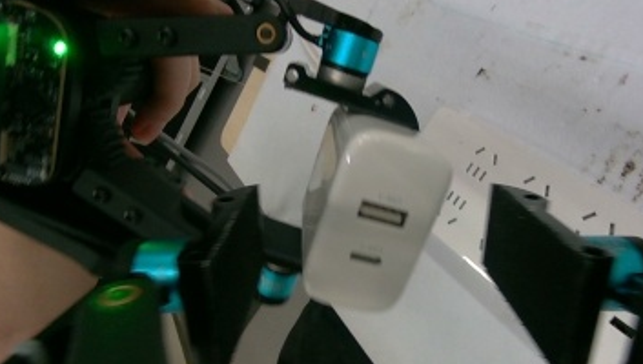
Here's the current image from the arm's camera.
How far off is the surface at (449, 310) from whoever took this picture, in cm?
about 30.6 cm
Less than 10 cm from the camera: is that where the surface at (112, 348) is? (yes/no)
yes
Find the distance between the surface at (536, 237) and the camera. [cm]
about 8.4 cm
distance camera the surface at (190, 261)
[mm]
about 71 mm
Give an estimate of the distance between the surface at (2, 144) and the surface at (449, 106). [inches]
about 12.3 in
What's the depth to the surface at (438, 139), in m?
about 0.314 m
